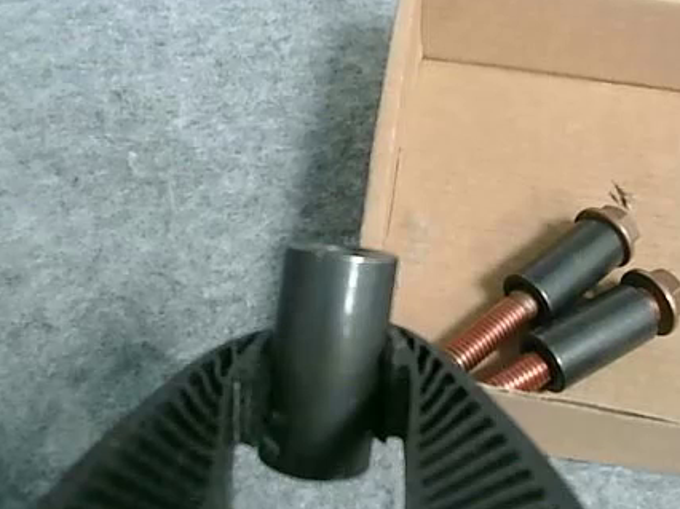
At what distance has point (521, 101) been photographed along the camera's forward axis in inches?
9.96

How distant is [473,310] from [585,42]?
11.1 cm

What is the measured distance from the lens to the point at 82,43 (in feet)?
0.864

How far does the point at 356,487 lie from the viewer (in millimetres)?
176

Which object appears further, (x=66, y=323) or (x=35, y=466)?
(x=66, y=323)

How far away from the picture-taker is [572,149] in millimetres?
241

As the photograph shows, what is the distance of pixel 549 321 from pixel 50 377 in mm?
131

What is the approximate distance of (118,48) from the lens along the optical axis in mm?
262

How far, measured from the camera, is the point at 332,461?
0.113 metres

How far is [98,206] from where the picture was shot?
22.1cm

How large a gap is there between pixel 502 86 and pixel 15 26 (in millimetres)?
181

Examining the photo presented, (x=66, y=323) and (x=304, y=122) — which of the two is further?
(x=304, y=122)

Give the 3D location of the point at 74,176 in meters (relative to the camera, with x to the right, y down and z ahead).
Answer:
(-0.083, -0.025, 0.227)

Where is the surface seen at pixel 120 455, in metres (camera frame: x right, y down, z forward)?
(-0.027, 0.024, 0.090)

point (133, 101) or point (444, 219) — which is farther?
point (133, 101)

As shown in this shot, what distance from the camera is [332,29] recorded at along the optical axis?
0.902ft

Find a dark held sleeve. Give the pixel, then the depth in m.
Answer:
[336,297], 0.108 m
